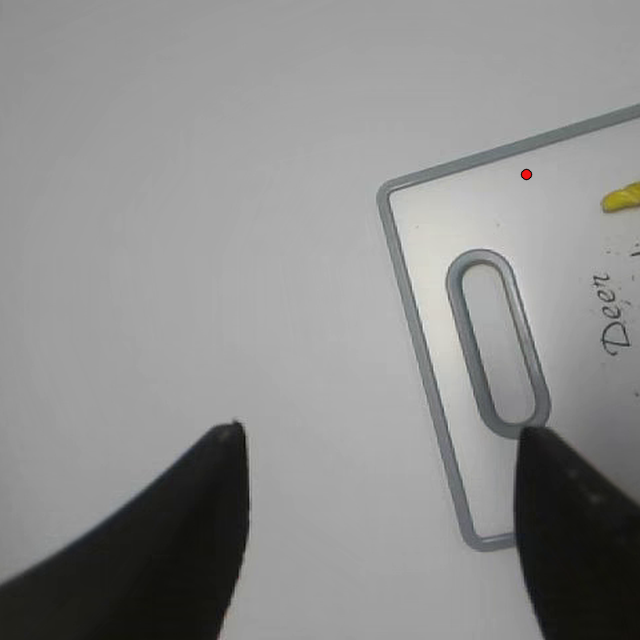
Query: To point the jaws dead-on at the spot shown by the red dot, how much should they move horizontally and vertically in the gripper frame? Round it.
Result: Right by 9 cm, up by 1 cm.
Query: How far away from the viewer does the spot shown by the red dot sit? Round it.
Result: Roughly 38 cm.
